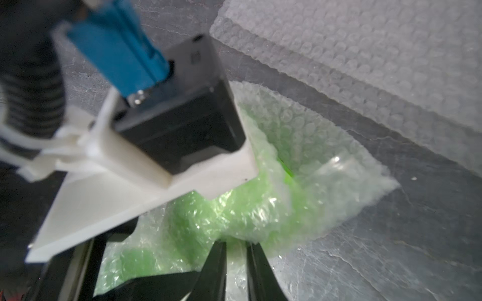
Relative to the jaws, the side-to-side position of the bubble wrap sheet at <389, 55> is 0.12 m right.
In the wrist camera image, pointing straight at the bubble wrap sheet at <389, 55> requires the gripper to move up.
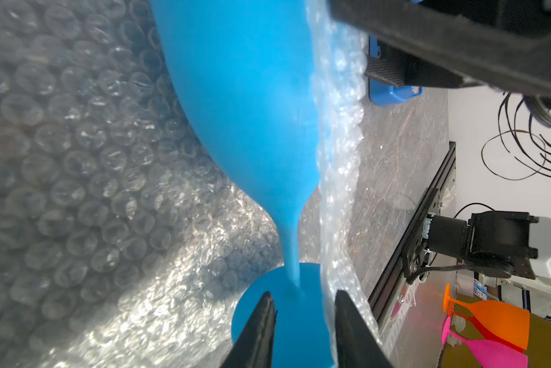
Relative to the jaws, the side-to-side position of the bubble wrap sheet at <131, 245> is 0.08 m left.
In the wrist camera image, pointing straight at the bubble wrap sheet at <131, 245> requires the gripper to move up.
